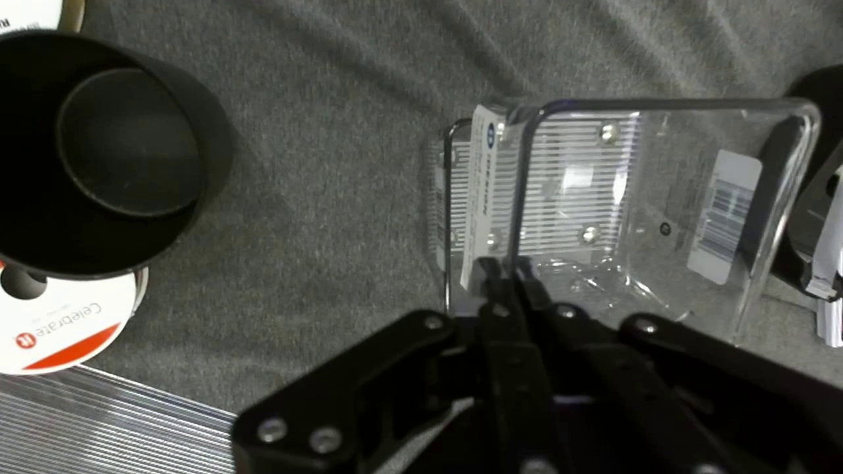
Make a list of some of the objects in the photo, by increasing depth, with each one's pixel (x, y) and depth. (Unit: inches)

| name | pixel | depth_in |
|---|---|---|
| black cup | [109, 154] | 9.4 |
| white ribbon spool | [49, 325] | 9.9 |

